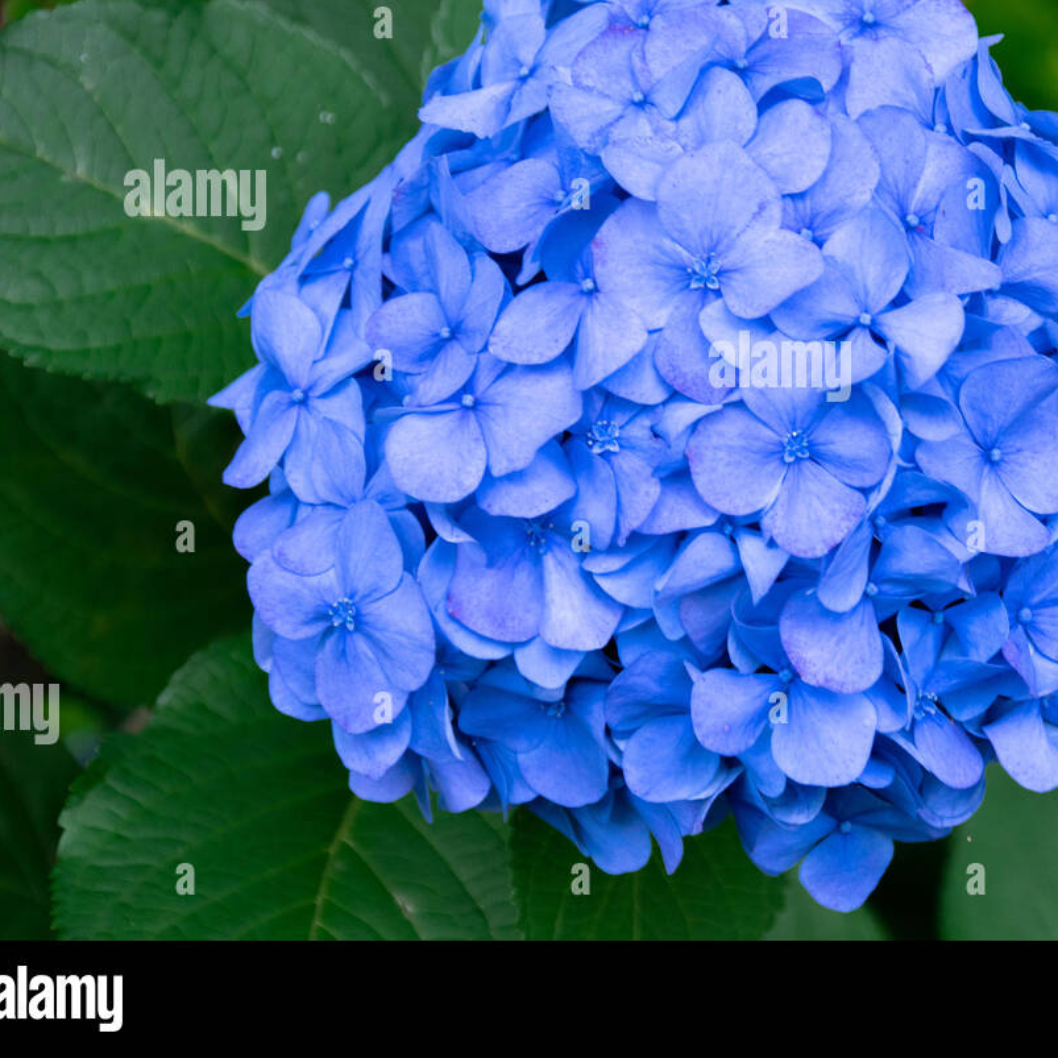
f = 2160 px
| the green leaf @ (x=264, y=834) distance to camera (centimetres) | 38.9 |
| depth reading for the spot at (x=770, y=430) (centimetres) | 32.2 |
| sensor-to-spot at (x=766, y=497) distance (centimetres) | 32.0 |
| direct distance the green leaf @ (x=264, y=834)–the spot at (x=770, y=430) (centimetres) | 13.5 |
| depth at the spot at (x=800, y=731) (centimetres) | 33.0 |
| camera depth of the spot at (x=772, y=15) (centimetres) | 34.6 |
